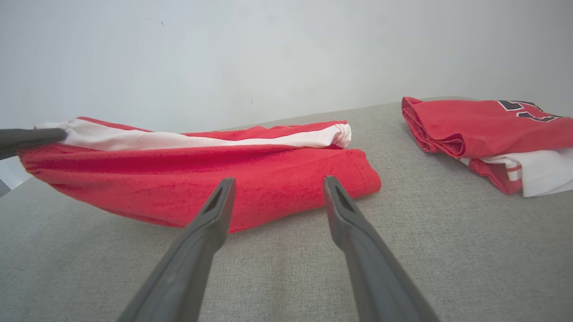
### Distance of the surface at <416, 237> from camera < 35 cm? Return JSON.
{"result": true}

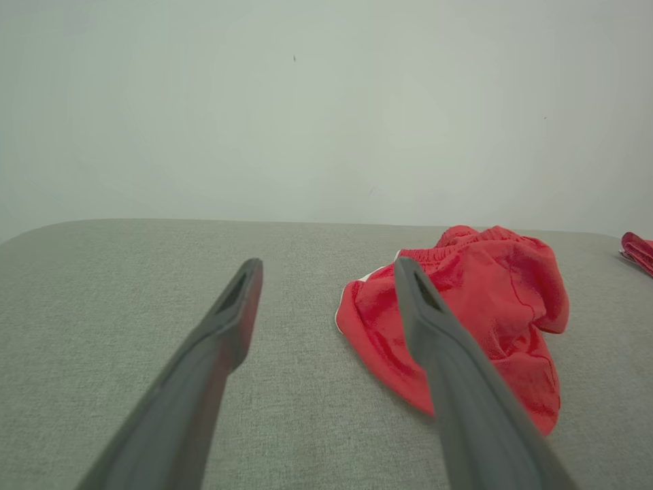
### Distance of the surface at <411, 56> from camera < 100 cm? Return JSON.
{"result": true}

